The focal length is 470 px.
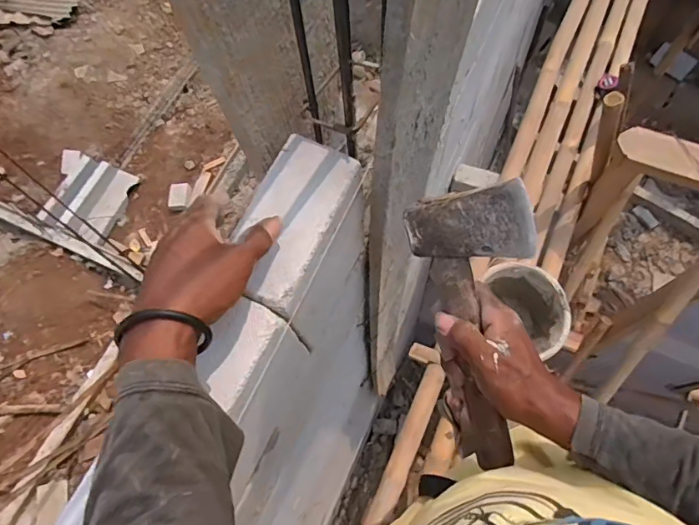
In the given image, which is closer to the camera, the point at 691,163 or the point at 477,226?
the point at 477,226

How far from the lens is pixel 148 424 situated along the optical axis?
0.882ft

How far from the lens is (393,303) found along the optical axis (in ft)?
3.83

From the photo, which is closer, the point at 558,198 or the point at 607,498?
the point at 607,498

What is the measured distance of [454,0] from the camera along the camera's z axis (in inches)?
14.11

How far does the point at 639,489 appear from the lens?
0.34 meters

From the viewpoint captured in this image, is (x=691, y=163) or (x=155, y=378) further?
(x=691, y=163)

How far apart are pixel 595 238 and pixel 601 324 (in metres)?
0.91

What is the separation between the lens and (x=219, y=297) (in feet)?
1.06

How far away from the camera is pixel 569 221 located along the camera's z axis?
4.943 feet

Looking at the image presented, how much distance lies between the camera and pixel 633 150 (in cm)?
122.0

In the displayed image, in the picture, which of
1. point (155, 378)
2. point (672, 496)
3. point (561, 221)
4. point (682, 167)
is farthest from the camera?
point (561, 221)

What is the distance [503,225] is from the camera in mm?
353

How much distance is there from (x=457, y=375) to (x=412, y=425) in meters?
0.96

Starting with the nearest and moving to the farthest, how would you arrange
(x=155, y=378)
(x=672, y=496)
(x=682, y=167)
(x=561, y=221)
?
1. (x=155, y=378)
2. (x=672, y=496)
3. (x=682, y=167)
4. (x=561, y=221)

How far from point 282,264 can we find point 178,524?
0.20 metres

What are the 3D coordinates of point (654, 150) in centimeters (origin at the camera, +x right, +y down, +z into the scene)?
(80.4, -29.6, 121.5)

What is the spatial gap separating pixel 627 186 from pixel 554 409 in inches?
50.62

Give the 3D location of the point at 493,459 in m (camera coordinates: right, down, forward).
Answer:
(0.135, 0.184, 0.437)

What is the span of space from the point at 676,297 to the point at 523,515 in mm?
1864

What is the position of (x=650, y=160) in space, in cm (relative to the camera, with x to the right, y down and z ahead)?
(78.9, -26.6, 121.0)

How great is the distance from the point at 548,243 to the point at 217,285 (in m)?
1.41

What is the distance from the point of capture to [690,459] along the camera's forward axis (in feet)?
1.09
